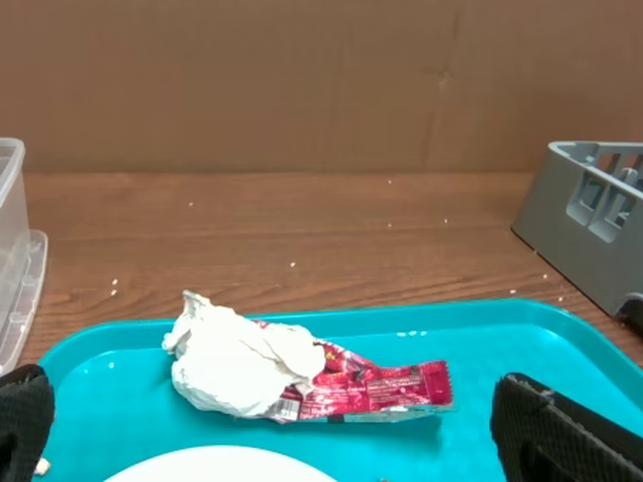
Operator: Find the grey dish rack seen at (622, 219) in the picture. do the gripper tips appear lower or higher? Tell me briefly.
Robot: The gripper tips are lower in the picture.
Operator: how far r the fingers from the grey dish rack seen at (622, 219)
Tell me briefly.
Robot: The gap is 44.2 centimeters.
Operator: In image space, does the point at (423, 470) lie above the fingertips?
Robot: No.
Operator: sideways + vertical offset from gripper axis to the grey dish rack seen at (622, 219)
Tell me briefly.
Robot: Move the gripper 30.9 centimeters right and 10.0 centimeters down.
